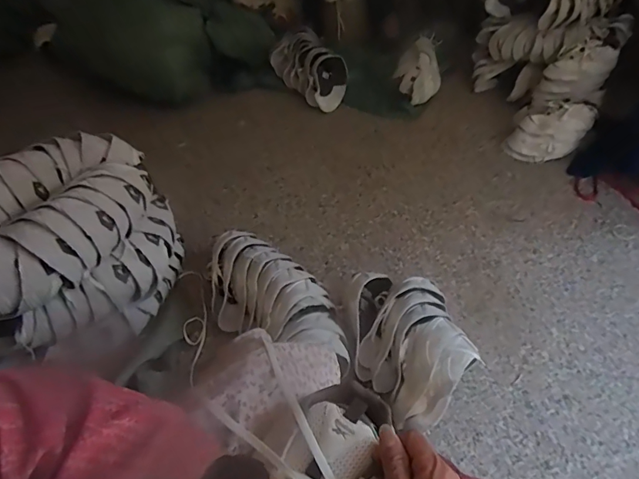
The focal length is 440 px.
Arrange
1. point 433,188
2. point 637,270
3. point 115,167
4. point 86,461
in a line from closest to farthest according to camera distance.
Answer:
point 86,461 < point 115,167 < point 637,270 < point 433,188

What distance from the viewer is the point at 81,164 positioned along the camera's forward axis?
0.979 meters

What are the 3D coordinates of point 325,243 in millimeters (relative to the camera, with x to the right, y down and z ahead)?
(18, 10, 1200)

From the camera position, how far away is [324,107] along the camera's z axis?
5.455ft

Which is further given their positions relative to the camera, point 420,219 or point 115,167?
point 420,219

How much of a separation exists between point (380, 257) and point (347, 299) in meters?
0.232

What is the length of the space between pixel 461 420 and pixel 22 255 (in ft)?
2.847

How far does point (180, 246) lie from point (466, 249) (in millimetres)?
748

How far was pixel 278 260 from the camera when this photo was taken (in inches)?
39.60

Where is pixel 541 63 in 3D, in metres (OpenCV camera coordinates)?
(0.799, -0.633, 1.529)

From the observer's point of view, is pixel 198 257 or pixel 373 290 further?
pixel 198 257

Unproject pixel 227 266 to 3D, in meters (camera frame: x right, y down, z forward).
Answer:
(-0.215, 0.063, 1.034)

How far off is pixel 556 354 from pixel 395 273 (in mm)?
406

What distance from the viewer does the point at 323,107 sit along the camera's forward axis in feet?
5.448

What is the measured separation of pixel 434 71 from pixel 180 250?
1080mm

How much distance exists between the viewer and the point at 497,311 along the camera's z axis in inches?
39.90

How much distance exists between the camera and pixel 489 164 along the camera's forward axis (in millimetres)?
1369

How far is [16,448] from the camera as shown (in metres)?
0.268

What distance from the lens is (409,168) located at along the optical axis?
1.383 meters

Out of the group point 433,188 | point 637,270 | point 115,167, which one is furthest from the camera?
point 433,188

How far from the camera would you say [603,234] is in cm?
113.9

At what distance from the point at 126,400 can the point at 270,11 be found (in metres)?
2.136

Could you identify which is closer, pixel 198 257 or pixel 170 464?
pixel 170 464
